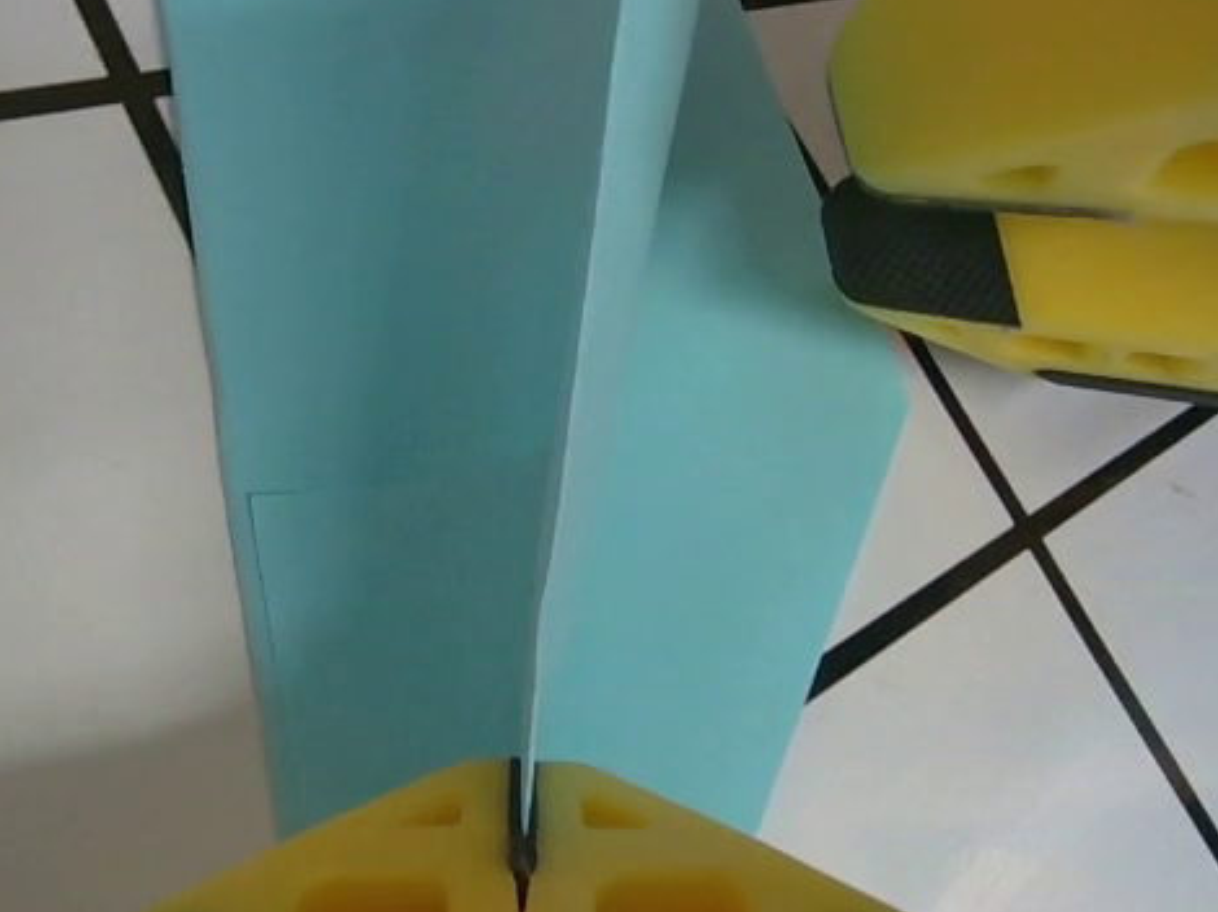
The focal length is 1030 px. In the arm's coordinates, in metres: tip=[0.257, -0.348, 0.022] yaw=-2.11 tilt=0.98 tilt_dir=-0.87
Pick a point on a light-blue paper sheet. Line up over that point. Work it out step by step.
Light-blue paper sheet: at (561, 415)
Going straight down, the gripper lands at: (463, 826)
Offset right in the picture ≈ 0.010 m
Offset up in the picture ≈ 0.047 m
Picture right, in the arm's axes = (cos(yaw), sin(yaw)) = (cos(-2.11), sin(-2.11)) = (-0.513, -0.858)
Picture up, in the arm's axes = (-sin(yaw), cos(yaw)) = (0.858, -0.513)
Move = offset right · picture right + offset up · picture up = 0.010 · (-0.513, -0.858) + 0.047 · (0.858, -0.513) = (0.035, -0.033) m
New position = tip + move = (0.257, -0.348) + (0.035, -0.033) = (0.292, -0.381) m
Length of the move = √(0.035² + (-0.033)²) = 0.048 m
Already lined up (within 0.02 m)? 0.048 ≥ 0.02, so no
